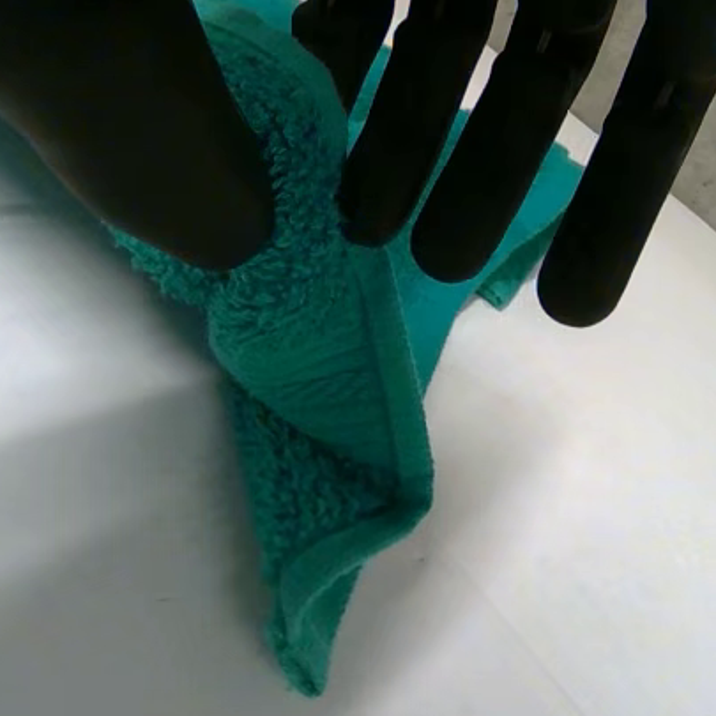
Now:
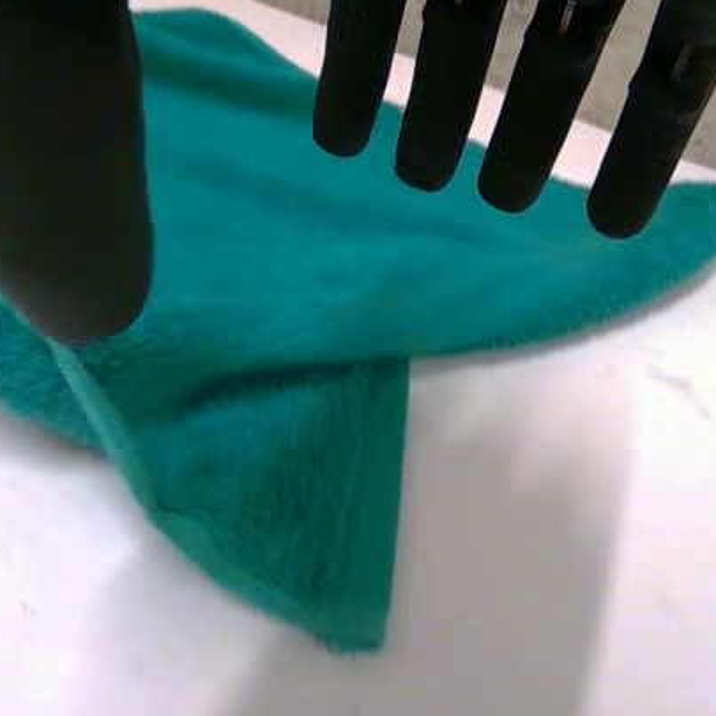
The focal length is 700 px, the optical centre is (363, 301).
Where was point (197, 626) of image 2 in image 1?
[412, 701]
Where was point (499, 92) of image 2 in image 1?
[692, 215]
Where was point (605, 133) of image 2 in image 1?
out of view
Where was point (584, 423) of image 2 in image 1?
out of view
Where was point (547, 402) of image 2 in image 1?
out of view
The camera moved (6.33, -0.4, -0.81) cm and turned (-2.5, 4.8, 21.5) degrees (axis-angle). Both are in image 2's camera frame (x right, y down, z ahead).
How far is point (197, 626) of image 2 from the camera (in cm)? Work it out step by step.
Same point in image 1: (412, 701)
Lens distortion: small
Corrected for the turn = (412, 701) rotated by (2.5, -4.8, -21.5) degrees = (487, 625)
Disparity in x = 487 - 197 = 290 px
Pixels from centre = 487 - 363 = 124 px
Depth = (focal length · move right - pixels from centre · move ahead) / disparity = (700 · 6.33 - 124 · (-0.81)) / 290 = (4431 - (-100.44)) / 290 = 4531.44 / 290 = 15.6 cm
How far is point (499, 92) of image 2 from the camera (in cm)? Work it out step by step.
Same point in image 1: (692, 215)
Lens distortion: small
Corrected for the turn = (692, 215) rotated by (2.5, -4.8, -21.5) degrees = (569, 86)
Disparity in x = 569 - 499 = 70 px
Pixels from centre = 569 - 363 = 206 px
Depth = (focal length · move right - pixels from centre · move ahead) / disparity = (700 · 6.33 - 206 · (-0.81)) / 70 = (4431 - (-166.86)) / 70 = 4597.86 / 70 = 65.7 cm
